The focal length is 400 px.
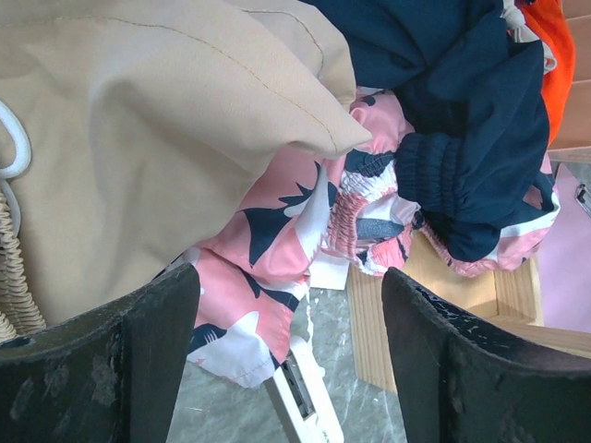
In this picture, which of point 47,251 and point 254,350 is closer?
point 47,251

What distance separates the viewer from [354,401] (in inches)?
14.46

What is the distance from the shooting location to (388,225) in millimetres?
312

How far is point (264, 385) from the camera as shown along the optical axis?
0.312 meters

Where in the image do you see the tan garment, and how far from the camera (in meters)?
[146,111], 0.164 meters

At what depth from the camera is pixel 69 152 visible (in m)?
0.194

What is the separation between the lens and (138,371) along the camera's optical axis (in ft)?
0.316

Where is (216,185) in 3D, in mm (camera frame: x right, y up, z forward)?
(-39, 18, 200)

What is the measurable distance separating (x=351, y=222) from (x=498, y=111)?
0.410 feet

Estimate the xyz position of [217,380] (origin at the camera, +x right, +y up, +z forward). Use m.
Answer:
(-0.059, -0.122, 0.304)

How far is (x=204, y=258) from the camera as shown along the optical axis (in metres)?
0.258

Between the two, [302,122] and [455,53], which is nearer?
[302,122]

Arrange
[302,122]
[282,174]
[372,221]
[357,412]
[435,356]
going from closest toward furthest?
[435,356], [302,122], [282,174], [372,221], [357,412]

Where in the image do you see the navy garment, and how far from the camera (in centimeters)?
(469, 138), 26.5 centimeters

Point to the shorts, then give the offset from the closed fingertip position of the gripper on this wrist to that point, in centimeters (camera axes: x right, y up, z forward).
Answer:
[271, 231], offset (-1.4, 1.2, 11.5)

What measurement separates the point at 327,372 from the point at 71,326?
29.9 cm

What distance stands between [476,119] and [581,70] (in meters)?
0.347

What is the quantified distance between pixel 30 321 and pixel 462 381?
0.610 feet

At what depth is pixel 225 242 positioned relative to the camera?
256 millimetres

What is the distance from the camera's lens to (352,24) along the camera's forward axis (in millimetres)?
255
